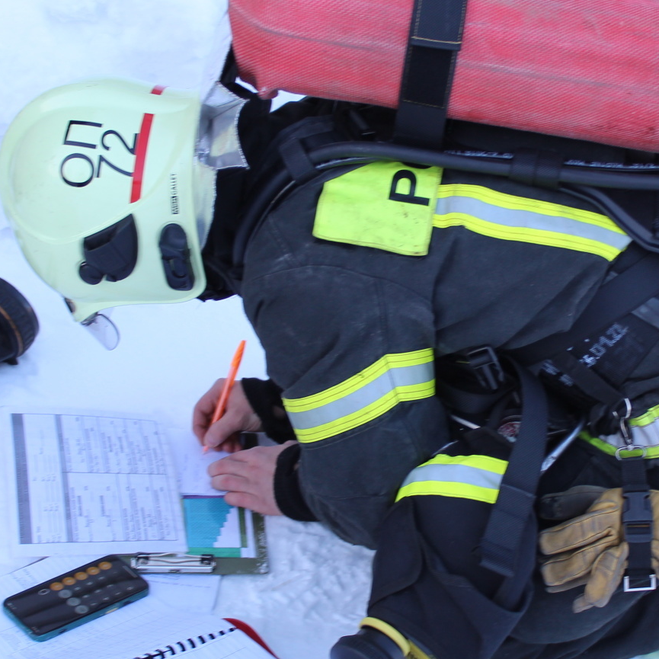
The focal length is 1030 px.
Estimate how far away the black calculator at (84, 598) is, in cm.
208.0
